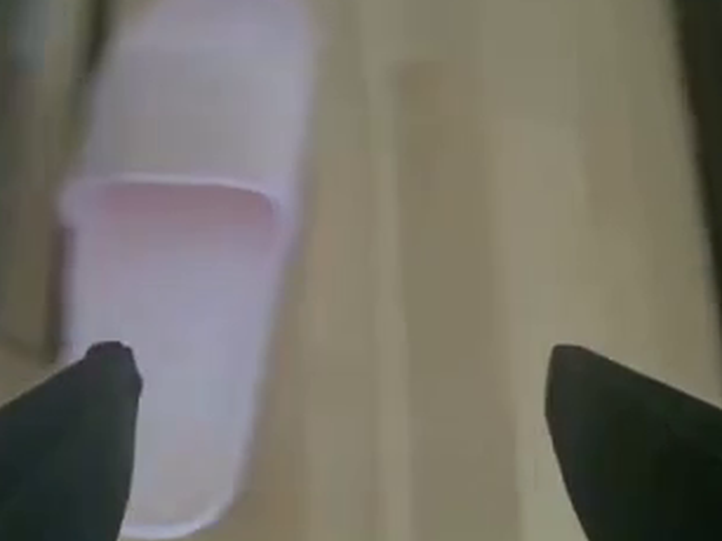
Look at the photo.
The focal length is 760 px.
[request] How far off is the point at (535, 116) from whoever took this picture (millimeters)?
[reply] 393 mm
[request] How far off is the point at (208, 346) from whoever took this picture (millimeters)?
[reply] 340 mm
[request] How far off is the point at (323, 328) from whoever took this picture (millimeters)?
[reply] 349 mm
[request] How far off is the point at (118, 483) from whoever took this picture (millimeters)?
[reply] 97 mm
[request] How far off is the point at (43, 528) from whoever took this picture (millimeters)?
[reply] 73 mm
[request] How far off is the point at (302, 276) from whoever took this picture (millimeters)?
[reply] 355 mm
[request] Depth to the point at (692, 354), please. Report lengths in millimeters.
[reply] 366 mm
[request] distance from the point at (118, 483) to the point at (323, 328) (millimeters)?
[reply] 253 mm
